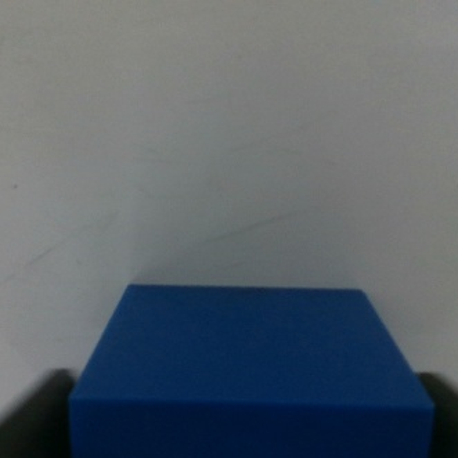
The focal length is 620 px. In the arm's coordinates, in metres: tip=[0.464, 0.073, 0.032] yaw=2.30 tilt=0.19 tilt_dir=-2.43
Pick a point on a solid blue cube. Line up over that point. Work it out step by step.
Solid blue cube: at (248, 396)
Spot straight below the gripper: (239, 421)
Error right in the image ≈ 0.001 m
Error up in the image ≈ 0.016 m
Image right, in the arm's axes = (cos(yaw), sin(yaw)) = (cos(2.30), sin(2.30)) = (-0.666, 0.746)
Image up, in the arm's axes = (-sin(yaw), cos(yaw)) = (-0.746, -0.666)
Move = error right * image right + error up * image up = 0.001 * (-0.666, 0.746) + 0.016 * (-0.746, -0.666) = (-0.013, -0.010) m
Target = tip + move = (0.464, 0.073) + (-0.013, -0.010) = (0.451, 0.063) m
Distance to move = sqrt((-0.013)^2 + (-0.010)^2) = 0.016 m
Lined up to begin with (within 0.02 m)? 0.016 < 0.02, so yes
